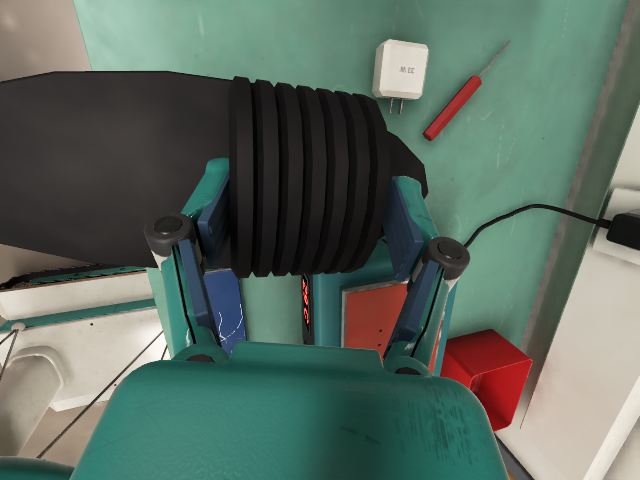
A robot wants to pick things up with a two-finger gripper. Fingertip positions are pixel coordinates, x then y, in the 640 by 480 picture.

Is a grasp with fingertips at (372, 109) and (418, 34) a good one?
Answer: Yes

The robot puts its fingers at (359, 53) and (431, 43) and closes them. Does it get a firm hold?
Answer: Yes

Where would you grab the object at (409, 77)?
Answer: [[358, 81], [431, 67]]

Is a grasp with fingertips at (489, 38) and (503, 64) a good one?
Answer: No

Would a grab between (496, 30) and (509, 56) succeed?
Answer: No

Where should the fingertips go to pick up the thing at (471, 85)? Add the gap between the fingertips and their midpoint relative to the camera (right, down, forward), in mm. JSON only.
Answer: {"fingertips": [[456, 78], [471, 102]], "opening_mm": 37, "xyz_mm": [172, -178, 346]}

